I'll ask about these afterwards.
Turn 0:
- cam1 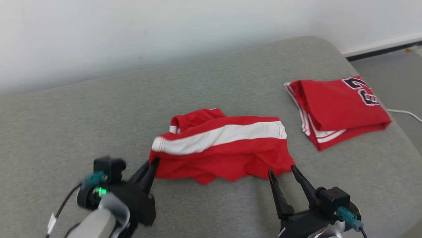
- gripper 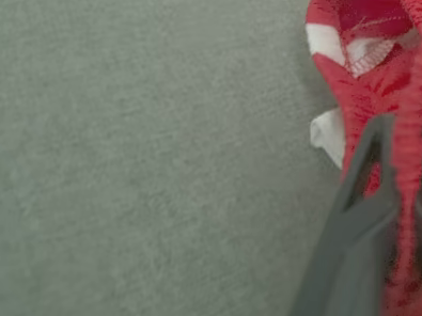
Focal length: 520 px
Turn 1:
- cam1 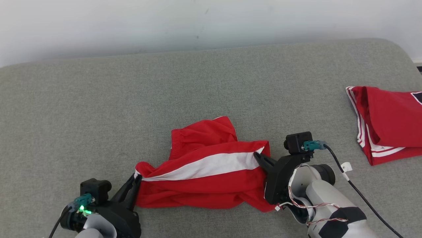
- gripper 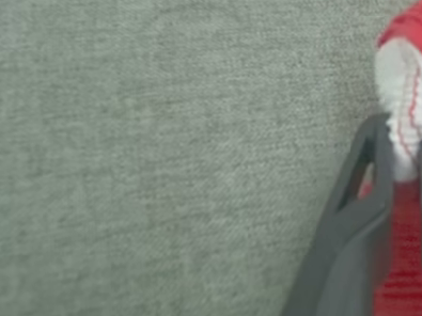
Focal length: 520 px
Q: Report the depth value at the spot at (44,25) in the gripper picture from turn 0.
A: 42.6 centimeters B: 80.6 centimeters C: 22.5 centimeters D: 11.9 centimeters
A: C
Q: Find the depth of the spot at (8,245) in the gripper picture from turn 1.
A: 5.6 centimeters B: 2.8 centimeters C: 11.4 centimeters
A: C
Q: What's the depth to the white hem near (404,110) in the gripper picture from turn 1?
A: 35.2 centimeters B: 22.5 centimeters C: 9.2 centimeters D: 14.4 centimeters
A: C
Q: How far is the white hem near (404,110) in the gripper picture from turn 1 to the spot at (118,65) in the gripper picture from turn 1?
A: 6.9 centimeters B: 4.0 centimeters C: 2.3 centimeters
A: A
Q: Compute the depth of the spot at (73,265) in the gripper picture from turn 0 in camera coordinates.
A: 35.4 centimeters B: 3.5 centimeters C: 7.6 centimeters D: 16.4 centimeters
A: D
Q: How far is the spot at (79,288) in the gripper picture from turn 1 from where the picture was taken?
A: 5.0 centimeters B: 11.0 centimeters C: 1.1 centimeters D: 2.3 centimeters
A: B
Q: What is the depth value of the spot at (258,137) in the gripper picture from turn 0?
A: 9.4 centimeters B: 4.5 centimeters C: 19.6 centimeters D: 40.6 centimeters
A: C
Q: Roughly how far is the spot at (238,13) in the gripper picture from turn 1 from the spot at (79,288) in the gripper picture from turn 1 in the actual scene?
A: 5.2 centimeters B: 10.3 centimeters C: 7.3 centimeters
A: C
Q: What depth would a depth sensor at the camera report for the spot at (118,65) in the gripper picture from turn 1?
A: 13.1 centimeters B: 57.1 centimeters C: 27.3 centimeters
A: A
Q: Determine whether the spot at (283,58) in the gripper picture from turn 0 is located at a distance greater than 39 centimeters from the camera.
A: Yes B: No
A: B
